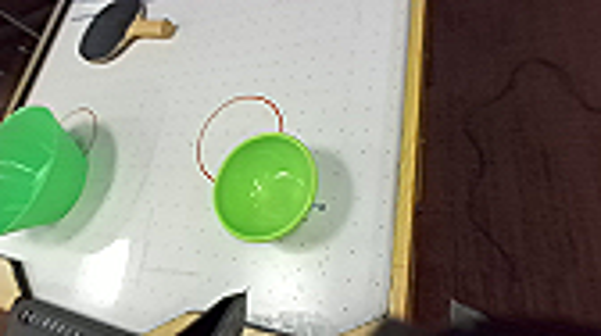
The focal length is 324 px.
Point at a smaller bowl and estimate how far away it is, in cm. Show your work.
Position in the image: (266, 187)
Edges: (232, 153), (297, 219)
Size in pixels = √((297 − 232)² + (219 − 153)²) = 93 px
True size ≈ 9.7 cm
Distance = focal length × true size / size in pixels = 324 × 9.7 / 93 = 33.8 cm
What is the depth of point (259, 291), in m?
0.326
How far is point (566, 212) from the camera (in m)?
0.864
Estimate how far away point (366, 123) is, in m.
0.351
